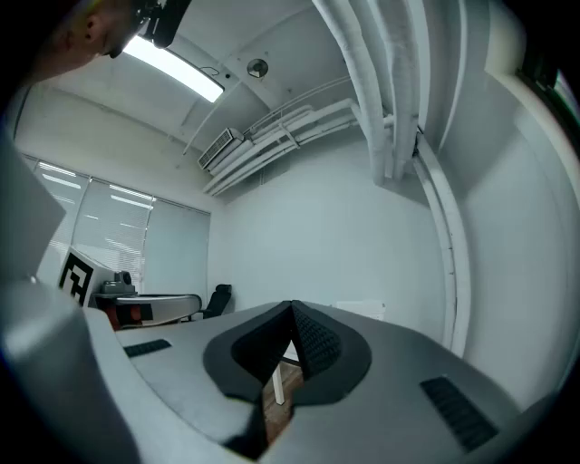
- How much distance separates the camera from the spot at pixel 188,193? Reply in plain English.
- Roughly 212cm from the viewpoint.
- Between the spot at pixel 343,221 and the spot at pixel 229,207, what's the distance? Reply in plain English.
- 223cm
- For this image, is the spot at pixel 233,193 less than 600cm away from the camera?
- yes
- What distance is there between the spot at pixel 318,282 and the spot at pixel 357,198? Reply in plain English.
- roughly 98cm
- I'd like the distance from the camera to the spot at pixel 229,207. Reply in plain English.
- Close to 265cm.
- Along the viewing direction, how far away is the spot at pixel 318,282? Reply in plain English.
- That's 140cm.
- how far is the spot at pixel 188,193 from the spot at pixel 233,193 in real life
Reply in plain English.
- Just about 87cm.
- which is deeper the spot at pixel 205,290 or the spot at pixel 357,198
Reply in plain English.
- I think the spot at pixel 205,290.
